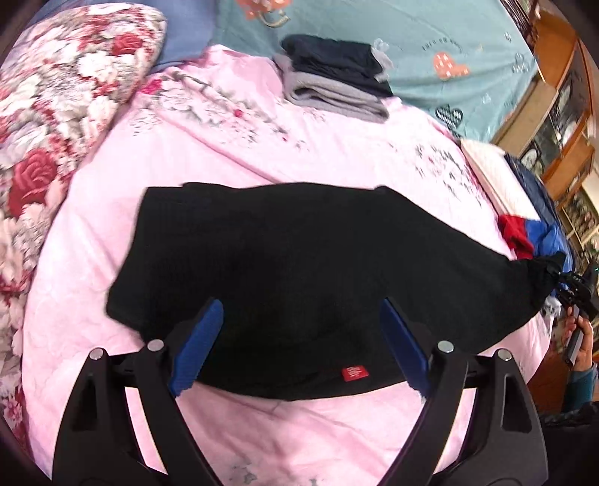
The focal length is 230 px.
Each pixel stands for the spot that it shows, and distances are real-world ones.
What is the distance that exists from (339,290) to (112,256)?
0.210 meters

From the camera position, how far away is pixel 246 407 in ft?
0.412

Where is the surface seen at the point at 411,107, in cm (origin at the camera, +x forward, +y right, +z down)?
(58.0, 35.4, -41.2)

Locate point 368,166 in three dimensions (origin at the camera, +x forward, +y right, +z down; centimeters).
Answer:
(35.9, 11.5, -11.8)

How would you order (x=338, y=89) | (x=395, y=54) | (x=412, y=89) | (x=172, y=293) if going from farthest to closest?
(x=412, y=89), (x=395, y=54), (x=338, y=89), (x=172, y=293)

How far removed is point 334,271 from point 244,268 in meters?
0.079

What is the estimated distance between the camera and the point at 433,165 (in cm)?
47.6

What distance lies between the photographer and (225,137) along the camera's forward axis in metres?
0.289

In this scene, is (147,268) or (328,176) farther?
(328,176)

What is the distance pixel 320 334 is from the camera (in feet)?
0.540

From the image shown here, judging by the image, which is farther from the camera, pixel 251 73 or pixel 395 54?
pixel 395 54

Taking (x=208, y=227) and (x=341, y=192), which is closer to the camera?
(x=208, y=227)

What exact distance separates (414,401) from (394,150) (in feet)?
1.452

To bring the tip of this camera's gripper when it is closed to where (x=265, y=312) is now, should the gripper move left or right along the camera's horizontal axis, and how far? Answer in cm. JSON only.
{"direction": "left", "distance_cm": 2.5}

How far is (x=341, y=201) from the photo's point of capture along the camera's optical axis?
10.00 inches

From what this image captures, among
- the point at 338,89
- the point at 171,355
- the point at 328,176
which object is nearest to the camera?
the point at 171,355

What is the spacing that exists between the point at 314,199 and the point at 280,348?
15.1 centimetres

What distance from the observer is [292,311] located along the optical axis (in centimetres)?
16.8

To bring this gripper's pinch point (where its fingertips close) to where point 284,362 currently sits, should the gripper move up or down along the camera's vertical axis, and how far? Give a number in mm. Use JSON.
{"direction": "down", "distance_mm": 53}

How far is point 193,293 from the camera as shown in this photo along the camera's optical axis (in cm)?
14.5

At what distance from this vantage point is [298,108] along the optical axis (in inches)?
14.85

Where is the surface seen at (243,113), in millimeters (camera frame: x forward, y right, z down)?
(325, -90, -199)

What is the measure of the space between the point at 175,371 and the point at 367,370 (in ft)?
0.485

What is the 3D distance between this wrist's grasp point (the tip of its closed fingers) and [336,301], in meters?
0.066

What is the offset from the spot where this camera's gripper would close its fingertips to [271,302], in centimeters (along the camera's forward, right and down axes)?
(3.6, -2.0, 1.4)

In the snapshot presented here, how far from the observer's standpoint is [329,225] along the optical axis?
22.7 centimetres

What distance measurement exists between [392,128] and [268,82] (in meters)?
0.307
